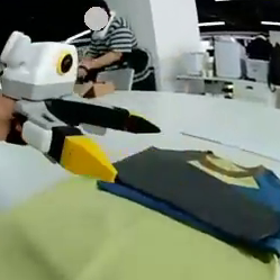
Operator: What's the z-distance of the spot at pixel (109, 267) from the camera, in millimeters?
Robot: Roughly 211 mm.
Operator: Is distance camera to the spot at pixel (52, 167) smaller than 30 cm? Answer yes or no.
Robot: No
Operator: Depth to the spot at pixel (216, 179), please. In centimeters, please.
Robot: 36.4 cm.
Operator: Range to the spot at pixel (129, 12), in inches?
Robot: 119.2 in.
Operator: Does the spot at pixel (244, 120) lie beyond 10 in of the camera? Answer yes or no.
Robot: Yes
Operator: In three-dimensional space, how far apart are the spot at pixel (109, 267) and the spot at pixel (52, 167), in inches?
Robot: Roughly 12.0 in.
